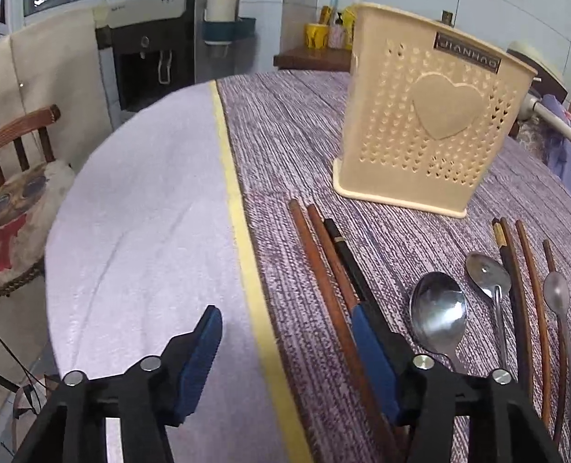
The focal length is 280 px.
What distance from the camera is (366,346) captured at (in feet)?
0.31

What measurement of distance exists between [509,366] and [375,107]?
0.655ft

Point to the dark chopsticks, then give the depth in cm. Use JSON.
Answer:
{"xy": [350, 261], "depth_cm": 17.8}

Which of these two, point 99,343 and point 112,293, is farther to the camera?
point 112,293

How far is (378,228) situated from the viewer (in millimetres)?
207

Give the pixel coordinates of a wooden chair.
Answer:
[11, 203]

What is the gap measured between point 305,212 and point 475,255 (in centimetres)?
14.6

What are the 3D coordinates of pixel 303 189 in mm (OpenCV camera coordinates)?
(15, -35, 233)

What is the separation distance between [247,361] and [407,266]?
0.405ft

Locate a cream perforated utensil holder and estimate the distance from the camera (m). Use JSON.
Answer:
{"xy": [432, 130], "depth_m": 0.175}

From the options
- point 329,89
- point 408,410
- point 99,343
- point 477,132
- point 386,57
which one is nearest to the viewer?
point 408,410

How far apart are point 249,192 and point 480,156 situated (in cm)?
19.4

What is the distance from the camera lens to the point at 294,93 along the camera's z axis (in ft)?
1.39

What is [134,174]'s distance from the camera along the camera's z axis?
0.778ft

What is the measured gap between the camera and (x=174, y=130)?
11.98 inches

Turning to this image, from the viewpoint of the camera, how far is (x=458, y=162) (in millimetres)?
191

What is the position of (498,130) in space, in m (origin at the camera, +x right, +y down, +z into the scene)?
(0.164, -0.079, 0.161)

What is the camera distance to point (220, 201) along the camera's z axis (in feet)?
0.71

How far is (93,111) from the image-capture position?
2.258 feet

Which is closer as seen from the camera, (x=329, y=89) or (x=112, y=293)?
(x=112, y=293)
